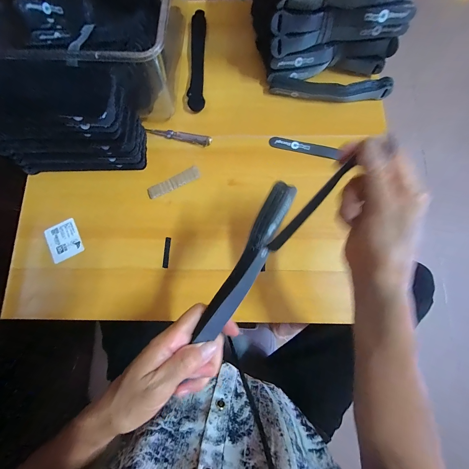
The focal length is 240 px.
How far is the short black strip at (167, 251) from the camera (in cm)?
37.6
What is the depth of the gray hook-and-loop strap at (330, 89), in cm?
41.1
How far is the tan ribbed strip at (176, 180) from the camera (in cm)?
39.4
